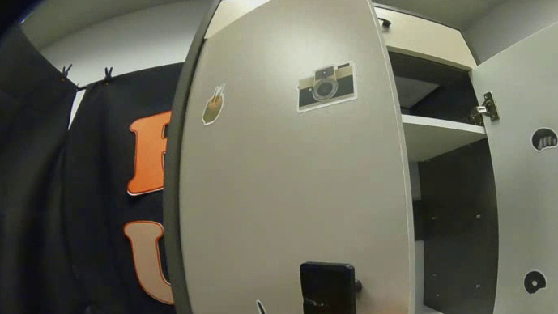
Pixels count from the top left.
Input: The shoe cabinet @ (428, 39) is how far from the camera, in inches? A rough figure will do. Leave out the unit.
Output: 11
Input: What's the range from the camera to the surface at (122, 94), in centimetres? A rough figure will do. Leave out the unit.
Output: 71
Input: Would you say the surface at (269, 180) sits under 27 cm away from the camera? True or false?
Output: True.
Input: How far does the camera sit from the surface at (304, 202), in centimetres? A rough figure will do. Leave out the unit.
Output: 15
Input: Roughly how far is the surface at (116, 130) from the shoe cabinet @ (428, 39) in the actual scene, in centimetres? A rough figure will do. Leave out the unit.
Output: 80
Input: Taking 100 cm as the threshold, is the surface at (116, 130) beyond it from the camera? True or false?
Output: False.
